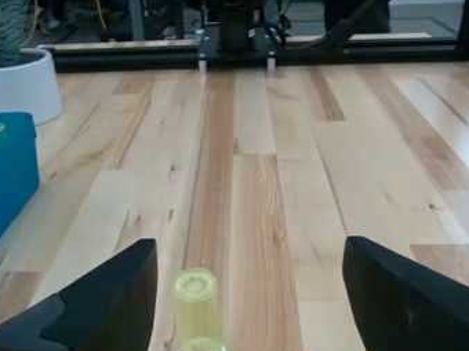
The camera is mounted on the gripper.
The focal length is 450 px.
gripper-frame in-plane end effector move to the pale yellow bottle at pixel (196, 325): left: 0.019 metres; down: 0.089 metres
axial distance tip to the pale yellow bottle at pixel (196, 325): 0.090 metres
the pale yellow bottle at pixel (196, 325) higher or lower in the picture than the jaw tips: lower
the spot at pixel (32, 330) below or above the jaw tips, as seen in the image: below
